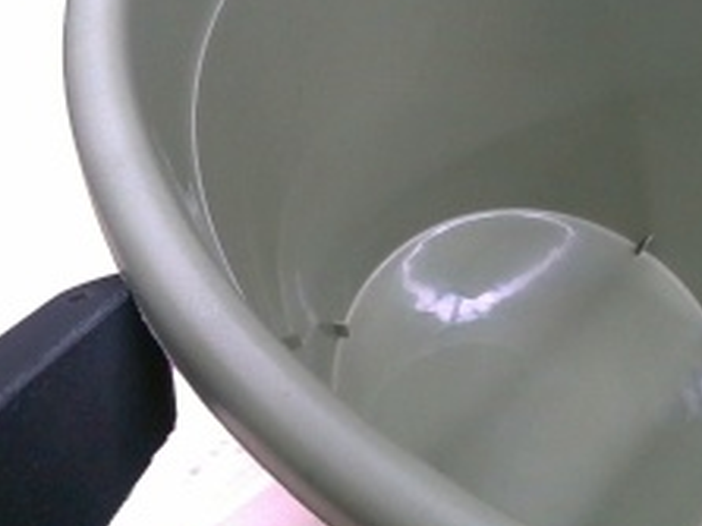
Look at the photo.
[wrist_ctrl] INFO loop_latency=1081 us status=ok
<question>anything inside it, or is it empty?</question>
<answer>The part of the inside that's in view looks empty.</answer>
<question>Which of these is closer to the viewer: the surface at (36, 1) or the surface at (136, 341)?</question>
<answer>the surface at (136, 341)</answer>
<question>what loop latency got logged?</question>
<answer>1081 us</answer>
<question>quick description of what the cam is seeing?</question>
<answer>A close view down into a grey-green round container with a shiny bottom, with a dark gripper finger at the lower left.</answer>
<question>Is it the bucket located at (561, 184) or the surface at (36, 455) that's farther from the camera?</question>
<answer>the bucket located at (561, 184)</answer>
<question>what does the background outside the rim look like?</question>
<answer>It's a bright, washed-out white, with a bit of pink near the bottom edge.</answer>
